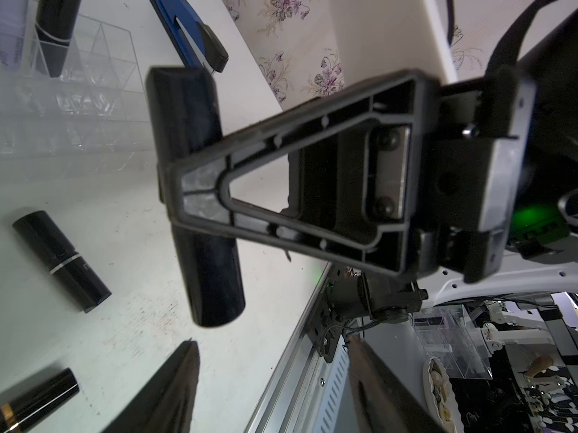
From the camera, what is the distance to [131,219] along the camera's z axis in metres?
0.232

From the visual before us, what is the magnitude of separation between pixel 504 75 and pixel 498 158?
0.022m

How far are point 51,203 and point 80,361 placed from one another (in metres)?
0.119

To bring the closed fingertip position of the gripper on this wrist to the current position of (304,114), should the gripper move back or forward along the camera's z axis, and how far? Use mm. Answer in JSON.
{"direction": "back", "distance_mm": 25}

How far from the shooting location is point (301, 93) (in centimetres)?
66.2

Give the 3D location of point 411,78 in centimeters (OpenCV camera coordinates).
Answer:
(3.7, -3.9, 7.5)

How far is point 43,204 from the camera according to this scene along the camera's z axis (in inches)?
7.23

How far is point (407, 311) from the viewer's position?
354 mm

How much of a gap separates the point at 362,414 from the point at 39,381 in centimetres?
20.6

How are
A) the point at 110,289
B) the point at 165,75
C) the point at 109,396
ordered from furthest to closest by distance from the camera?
the point at 110,289 → the point at 109,396 → the point at 165,75

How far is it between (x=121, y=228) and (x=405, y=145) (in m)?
0.245

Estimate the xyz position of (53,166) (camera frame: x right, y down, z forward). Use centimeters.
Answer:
(-20.3, -4.0, 19.7)

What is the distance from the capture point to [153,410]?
0.199ft

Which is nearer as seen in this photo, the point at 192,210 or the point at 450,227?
the point at 192,210

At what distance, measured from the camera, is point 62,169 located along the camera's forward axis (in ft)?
0.659

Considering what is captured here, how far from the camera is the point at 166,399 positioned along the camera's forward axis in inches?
2.62

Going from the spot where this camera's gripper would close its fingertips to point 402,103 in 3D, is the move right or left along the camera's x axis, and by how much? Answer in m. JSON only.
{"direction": "right", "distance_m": 0.041}

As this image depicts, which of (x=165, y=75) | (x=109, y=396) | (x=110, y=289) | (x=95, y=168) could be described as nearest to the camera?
(x=165, y=75)

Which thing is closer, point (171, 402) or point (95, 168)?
point (171, 402)

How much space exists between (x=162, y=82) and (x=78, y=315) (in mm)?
204

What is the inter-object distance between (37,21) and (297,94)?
57.1 centimetres

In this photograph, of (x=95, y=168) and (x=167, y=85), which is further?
(x=95, y=168)

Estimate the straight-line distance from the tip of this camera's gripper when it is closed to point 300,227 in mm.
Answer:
50

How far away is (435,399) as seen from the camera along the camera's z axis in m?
0.644

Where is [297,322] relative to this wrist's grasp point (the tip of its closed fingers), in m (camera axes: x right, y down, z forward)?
(0.017, 0.101, 0.274)

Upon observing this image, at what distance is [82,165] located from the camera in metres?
0.213

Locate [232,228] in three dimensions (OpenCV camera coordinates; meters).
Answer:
(-0.017, 0.003, 0.070)
